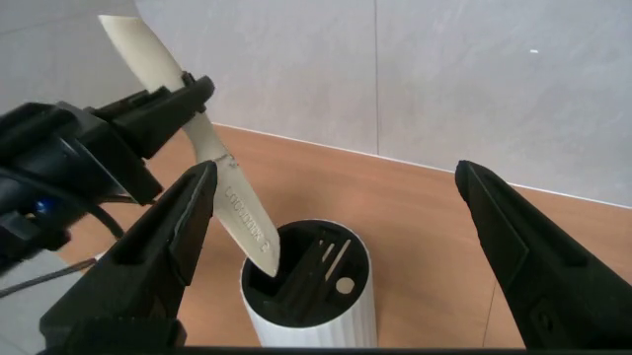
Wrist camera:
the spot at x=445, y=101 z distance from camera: 26 inches.
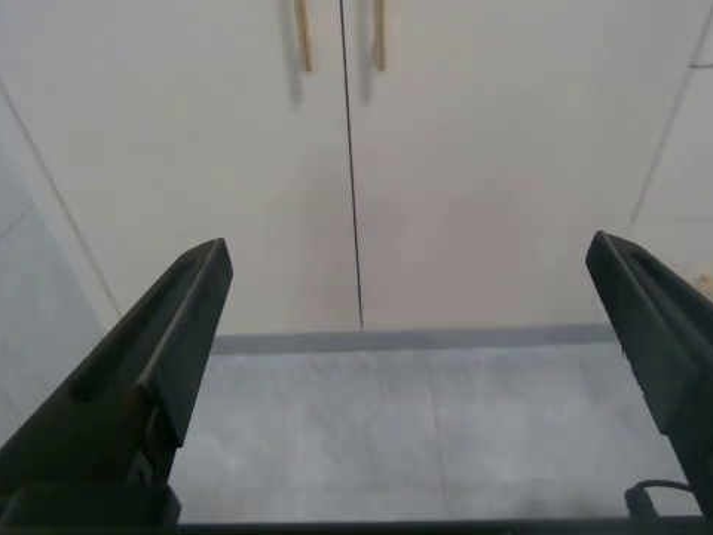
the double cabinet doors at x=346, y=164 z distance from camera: 26 inches.
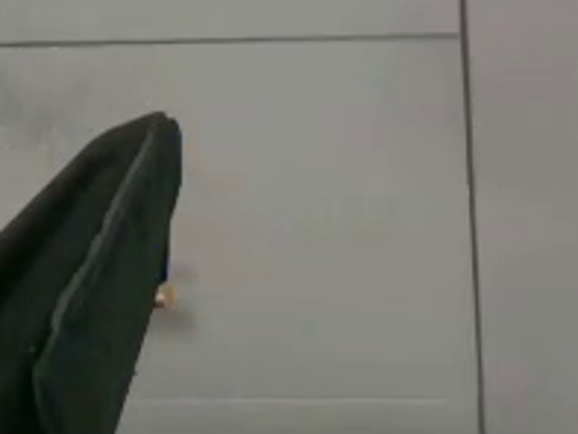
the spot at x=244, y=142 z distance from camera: 15 inches.
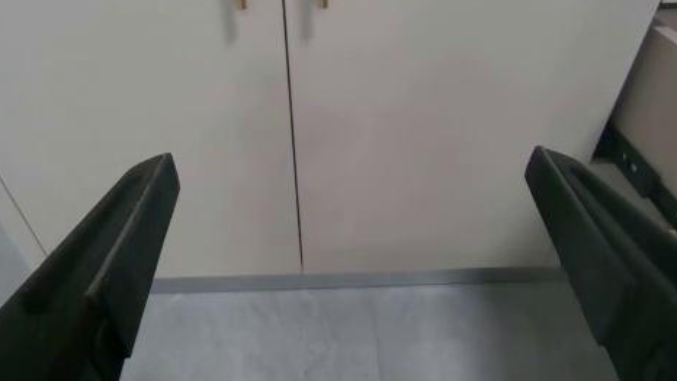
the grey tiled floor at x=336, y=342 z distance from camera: 33 inches.
